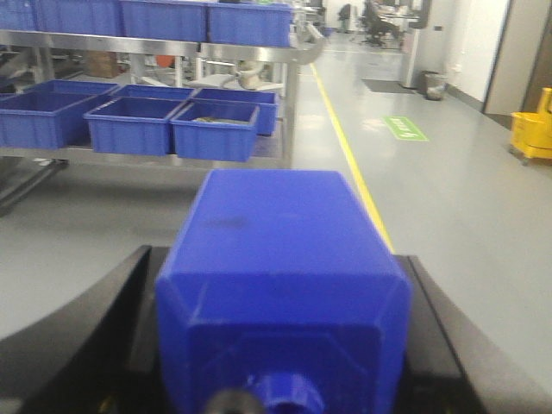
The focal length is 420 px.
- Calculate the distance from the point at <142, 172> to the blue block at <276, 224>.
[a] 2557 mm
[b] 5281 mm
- [a]
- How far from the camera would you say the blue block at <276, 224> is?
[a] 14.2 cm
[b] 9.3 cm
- [b]
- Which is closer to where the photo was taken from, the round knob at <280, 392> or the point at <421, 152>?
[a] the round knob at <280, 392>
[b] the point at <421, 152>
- [a]
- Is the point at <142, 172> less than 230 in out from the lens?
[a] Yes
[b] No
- [a]
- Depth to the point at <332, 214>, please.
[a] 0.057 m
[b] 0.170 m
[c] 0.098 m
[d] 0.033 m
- [c]
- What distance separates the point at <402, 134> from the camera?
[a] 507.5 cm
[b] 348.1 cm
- [b]
